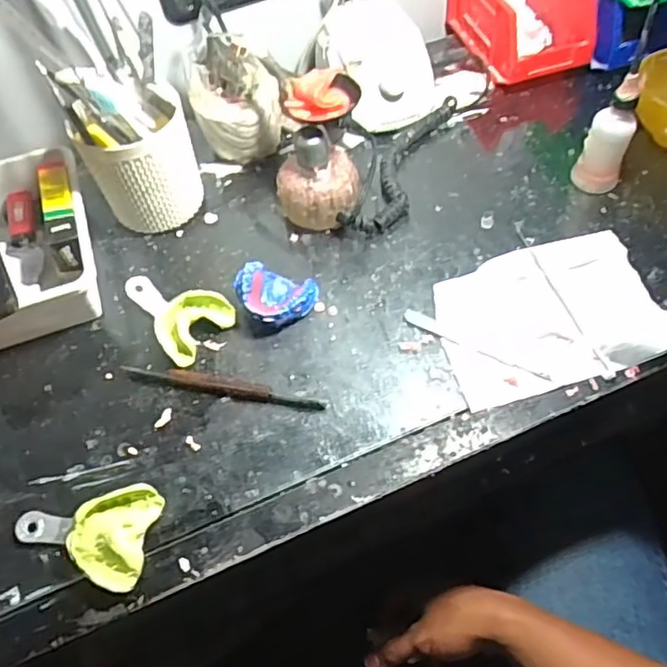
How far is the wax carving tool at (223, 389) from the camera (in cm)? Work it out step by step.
Edges: (121, 367), (327, 406)
True size across the line of sight ≈ 16.9 cm
Apparent size = √((327 − 121)² + (406 − 367)²) = 210 px
Focal length ≈ 620 px
Depth = focal length × true size / apparent size = 620 × 16.9 / 210 = 49.9 cm
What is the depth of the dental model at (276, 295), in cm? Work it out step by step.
Edges: (233, 282), (314, 308)
True size across the line of sight ≈ 7.3 cm
Apparent size = √((314 − 233)² + (308 − 282)²) = 85 px
Depth = focal length × true size / apparent size = 620 × 7.3 / 85 = 53.2 cm
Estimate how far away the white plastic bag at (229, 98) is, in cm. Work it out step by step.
Edges: (234, 35), (235, 163)
True size across the line of sight ≈ 12.9 cm
Apparent size = √((235 − 234)² + (163 − 35)²) = 128 px
Depth = focal length × true size / apparent size = 620 × 12.9 / 128 = 62.5 cm
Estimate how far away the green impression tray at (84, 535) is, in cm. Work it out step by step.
Edges: (16, 521), (156, 521)
True size across the line of sight ≈ 9.9 cm
Apparent size = 156 − 16 = 140 px
Depth = focal length × true size / apparent size = 620 × 9.9 / 140 = 43.8 cm
